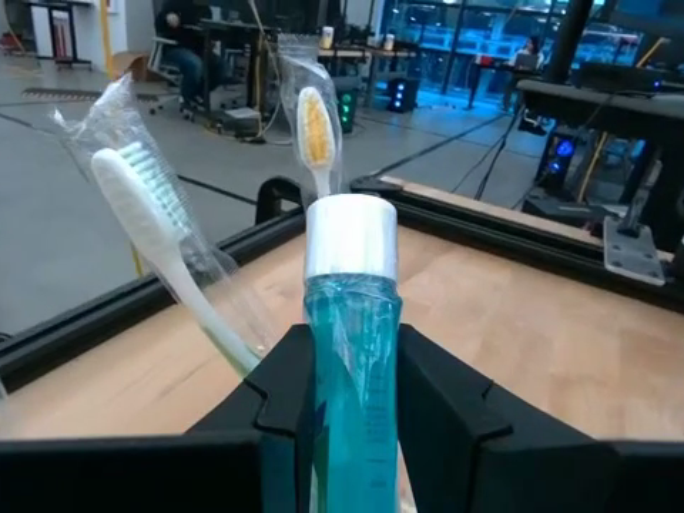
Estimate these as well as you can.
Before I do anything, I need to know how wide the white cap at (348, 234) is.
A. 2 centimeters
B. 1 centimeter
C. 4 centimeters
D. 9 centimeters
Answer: A
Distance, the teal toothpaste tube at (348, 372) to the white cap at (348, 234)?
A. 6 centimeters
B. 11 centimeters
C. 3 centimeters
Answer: C
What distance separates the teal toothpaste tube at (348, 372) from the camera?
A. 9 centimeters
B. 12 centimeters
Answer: A
